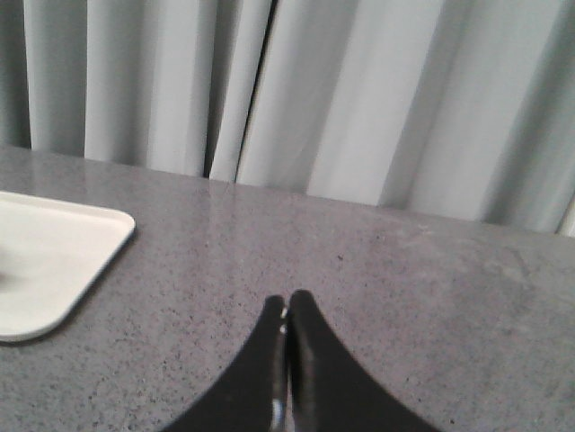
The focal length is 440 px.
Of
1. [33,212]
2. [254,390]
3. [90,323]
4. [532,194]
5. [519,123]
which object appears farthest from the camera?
[532,194]

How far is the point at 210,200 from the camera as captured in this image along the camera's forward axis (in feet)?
2.076

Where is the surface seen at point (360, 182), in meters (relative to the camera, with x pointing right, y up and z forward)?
(0.123, 0.038, 0.715)

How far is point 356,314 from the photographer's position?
445 millimetres

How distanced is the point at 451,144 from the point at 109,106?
0.535 metres

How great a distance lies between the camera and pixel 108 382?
324 mm

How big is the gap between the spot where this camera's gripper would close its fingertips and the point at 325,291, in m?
0.363

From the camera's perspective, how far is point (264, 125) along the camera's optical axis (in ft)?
2.207

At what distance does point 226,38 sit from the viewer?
0.646 metres

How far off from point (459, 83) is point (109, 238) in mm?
539

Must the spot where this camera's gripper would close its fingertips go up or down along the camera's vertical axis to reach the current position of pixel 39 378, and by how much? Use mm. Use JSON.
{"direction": "down", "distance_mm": 90}

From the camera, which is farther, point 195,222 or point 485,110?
point 485,110

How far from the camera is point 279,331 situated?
0.298ft

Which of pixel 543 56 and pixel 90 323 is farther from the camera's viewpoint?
pixel 543 56

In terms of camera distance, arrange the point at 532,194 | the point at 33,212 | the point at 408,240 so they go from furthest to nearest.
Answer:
the point at 532,194 > the point at 408,240 > the point at 33,212

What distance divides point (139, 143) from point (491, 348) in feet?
1.900

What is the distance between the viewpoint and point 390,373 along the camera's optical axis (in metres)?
0.378

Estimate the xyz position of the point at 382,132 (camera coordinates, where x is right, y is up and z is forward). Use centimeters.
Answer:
(14.9, 11.1, 67.6)

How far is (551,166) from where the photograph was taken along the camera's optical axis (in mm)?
702

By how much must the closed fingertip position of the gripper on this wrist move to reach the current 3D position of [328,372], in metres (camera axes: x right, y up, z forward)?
(0.004, 0.004, -0.041)

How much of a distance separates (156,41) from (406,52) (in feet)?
1.178

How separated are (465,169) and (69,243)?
57.6 centimetres

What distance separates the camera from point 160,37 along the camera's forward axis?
2.108 feet

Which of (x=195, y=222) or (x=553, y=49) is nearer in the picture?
(x=195, y=222)

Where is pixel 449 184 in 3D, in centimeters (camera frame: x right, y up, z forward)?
(26.9, 3.4, 72.5)

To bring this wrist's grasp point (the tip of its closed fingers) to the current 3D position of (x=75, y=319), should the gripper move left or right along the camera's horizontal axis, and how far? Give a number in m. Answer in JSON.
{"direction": "left", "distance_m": 0.179}

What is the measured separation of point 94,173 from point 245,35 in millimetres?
296
